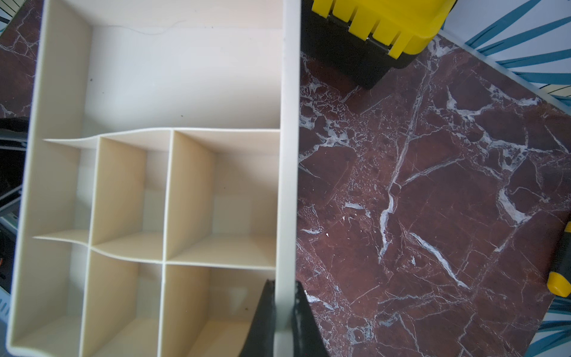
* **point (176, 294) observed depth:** 11 cm
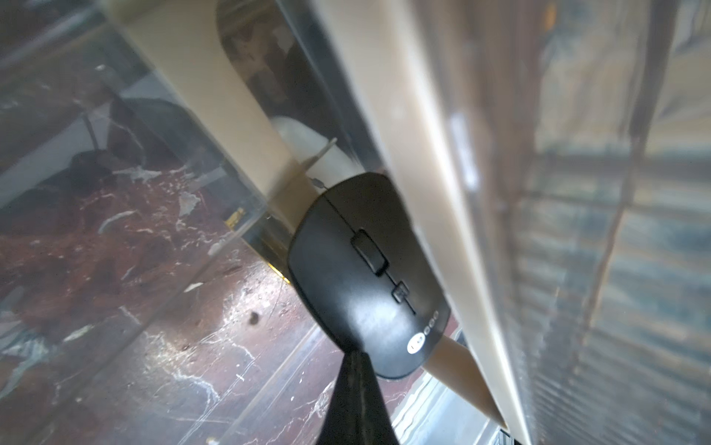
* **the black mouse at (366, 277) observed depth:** 9 cm
